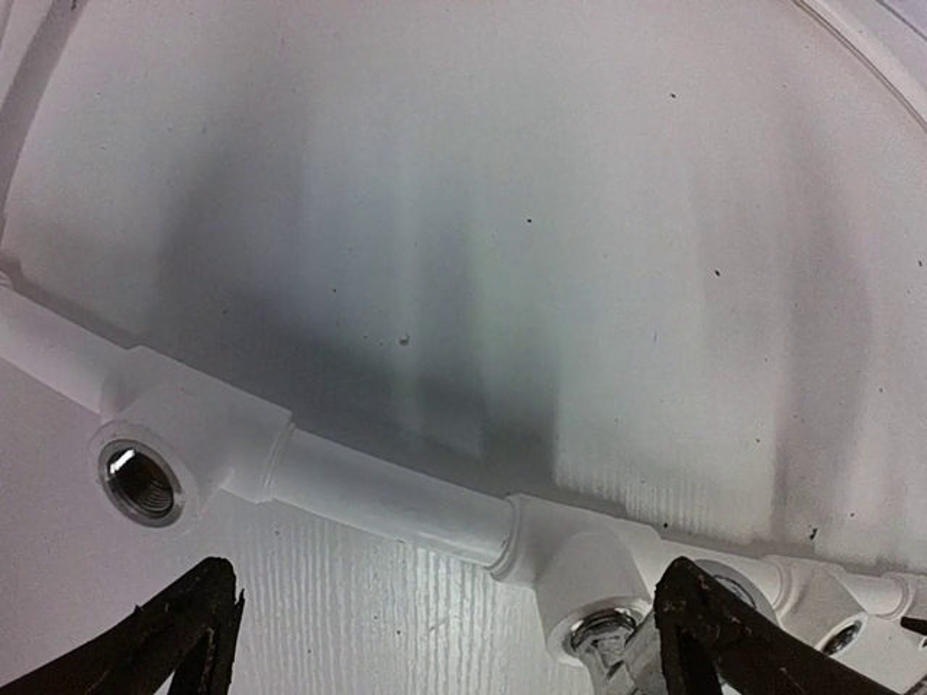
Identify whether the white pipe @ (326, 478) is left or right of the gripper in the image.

My answer: left.

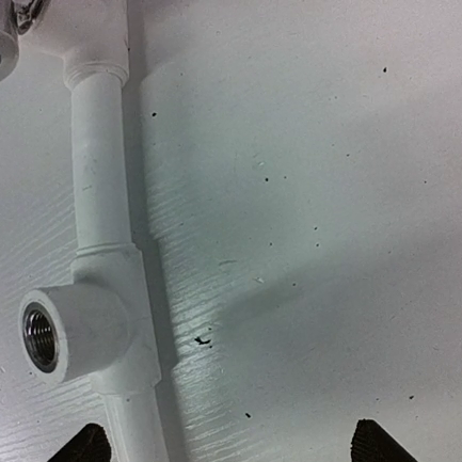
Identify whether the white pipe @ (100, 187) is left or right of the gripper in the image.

My answer: left.

